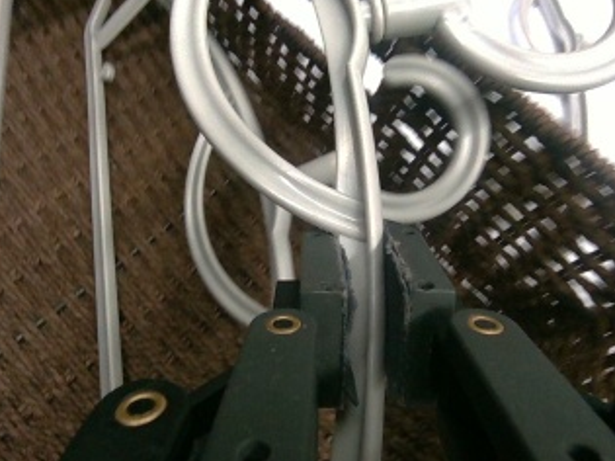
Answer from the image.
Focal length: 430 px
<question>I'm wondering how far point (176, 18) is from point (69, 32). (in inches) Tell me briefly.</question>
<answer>approx 9.1 inches</answer>
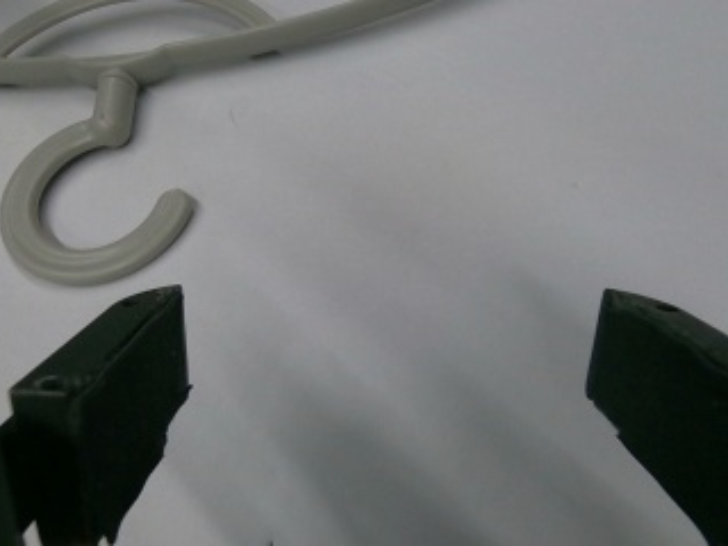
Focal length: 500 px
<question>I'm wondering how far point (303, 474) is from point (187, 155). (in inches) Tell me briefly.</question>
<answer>approx 4.5 inches</answer>
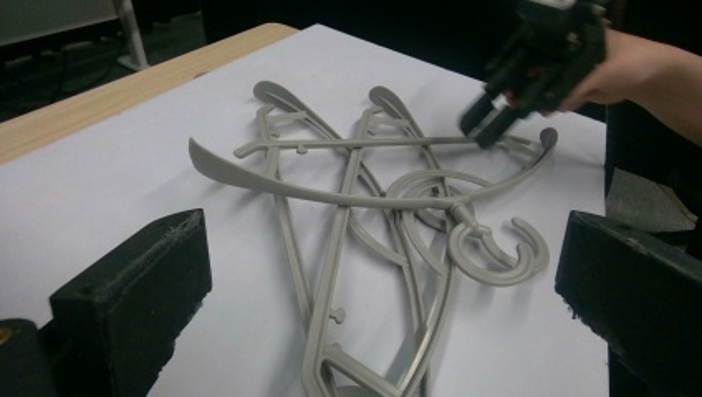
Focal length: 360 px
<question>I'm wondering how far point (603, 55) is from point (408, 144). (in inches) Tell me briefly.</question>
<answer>approx 7.7 inches</answer>
